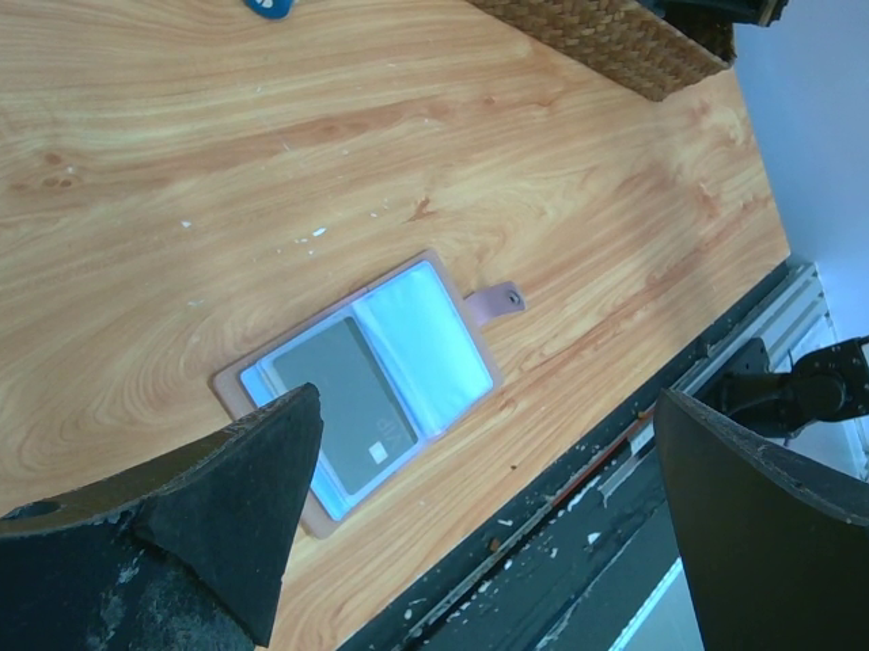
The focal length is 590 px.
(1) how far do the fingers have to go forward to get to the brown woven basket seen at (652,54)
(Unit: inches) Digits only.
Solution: 16.0
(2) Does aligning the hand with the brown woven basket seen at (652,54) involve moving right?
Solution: yes
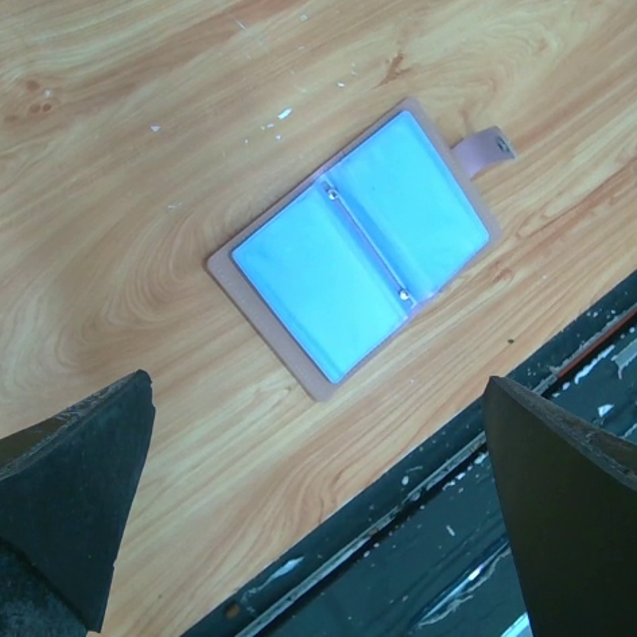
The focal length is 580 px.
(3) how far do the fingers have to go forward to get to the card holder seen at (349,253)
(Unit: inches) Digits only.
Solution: 6.1
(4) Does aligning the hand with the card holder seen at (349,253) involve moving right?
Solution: yes
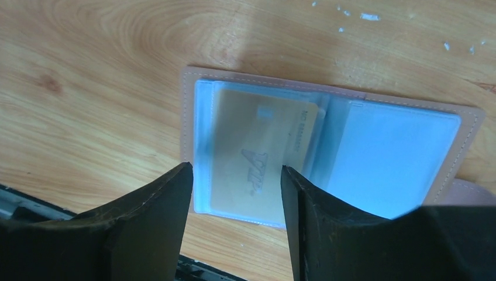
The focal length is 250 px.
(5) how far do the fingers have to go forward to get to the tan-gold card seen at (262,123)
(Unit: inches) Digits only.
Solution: 0.6
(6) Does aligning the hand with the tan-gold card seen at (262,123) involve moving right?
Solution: yes
